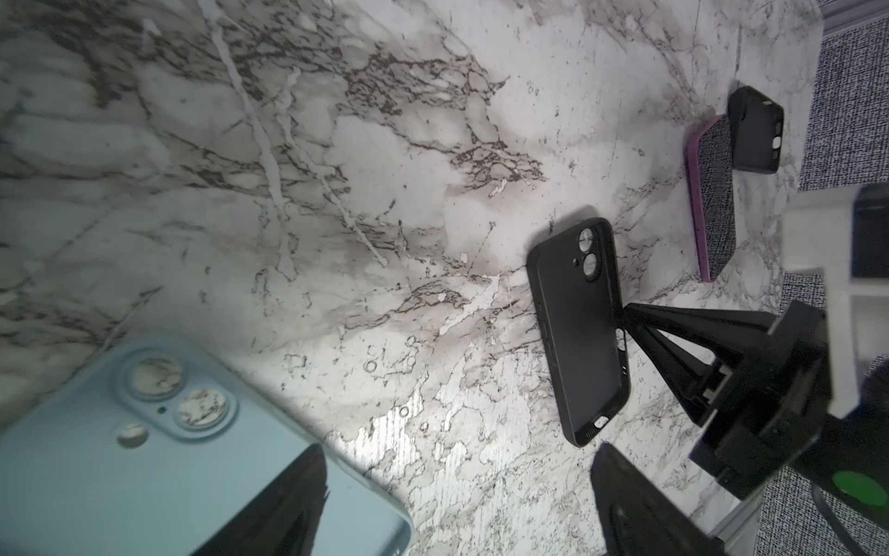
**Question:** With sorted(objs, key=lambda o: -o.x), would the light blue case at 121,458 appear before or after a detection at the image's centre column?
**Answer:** after

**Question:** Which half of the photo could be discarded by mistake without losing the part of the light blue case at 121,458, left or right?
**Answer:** right

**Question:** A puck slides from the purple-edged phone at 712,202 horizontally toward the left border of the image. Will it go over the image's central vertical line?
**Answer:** yes

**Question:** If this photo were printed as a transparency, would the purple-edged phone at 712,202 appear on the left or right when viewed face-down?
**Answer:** left

